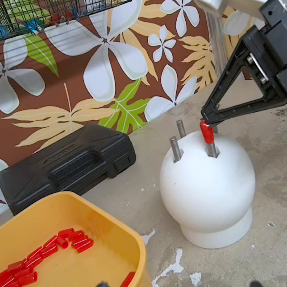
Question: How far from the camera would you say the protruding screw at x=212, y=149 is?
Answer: The z-distance from the camera to the protruding screw at x=212, y=149 is 27.5 cm.

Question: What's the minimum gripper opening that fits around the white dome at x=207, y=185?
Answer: The width of the white dome at x=207, y=185 is 10.9 cm.

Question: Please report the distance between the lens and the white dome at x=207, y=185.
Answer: The camera sees the white dome at x=207, y=185 at a depth of 27.0 cm.

